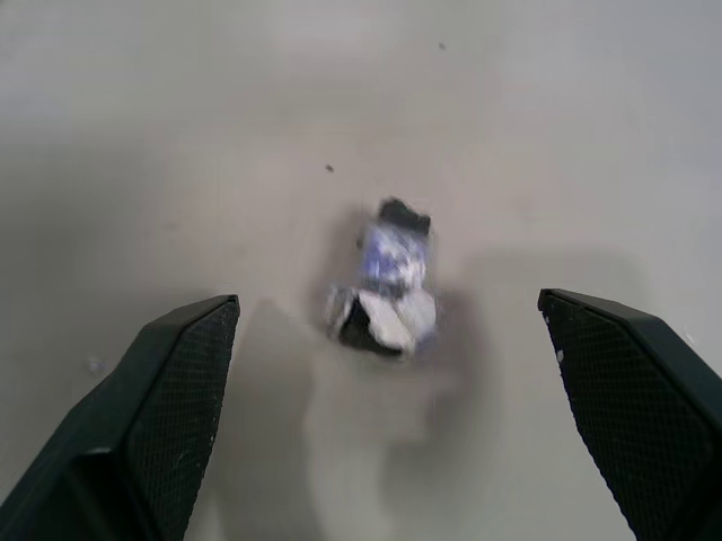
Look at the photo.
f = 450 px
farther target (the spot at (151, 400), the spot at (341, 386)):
the spot at (341, 386)
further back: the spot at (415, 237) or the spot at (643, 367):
the spot at (415, 237)
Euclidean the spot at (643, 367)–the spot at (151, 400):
73 millimetres
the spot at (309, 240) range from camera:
124 millimetres
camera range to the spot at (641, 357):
68 millimetres
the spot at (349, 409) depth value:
106 millimetres
